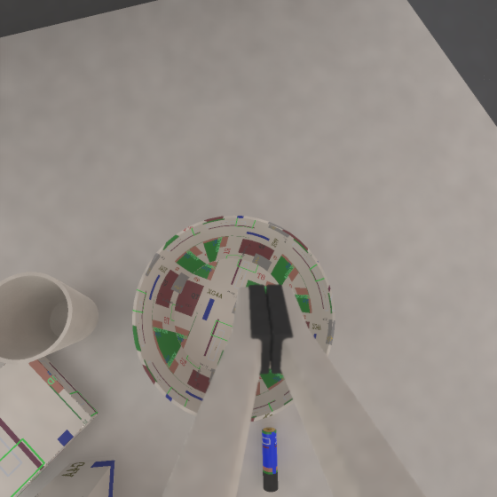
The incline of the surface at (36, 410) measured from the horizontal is 8°.
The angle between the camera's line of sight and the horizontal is 75°.
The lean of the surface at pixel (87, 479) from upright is 0°.
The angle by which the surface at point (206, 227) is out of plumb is 3°.
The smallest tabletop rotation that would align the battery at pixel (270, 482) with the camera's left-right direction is 89°.
